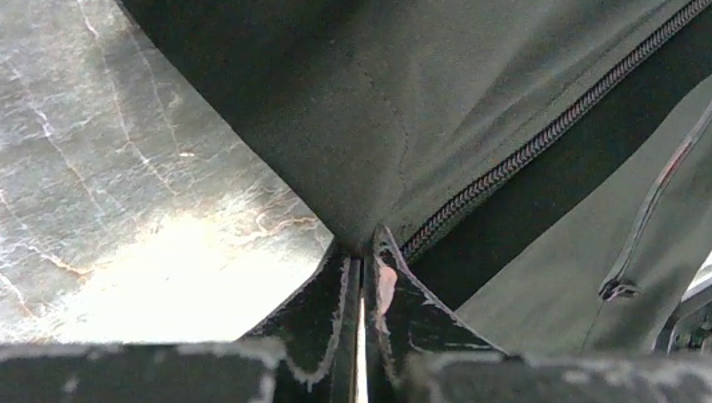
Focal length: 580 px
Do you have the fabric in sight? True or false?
true

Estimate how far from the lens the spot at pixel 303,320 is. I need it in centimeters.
8.9

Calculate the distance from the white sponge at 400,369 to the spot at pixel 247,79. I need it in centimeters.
white sponge not found

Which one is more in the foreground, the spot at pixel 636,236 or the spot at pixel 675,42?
spot at pixel 675,42

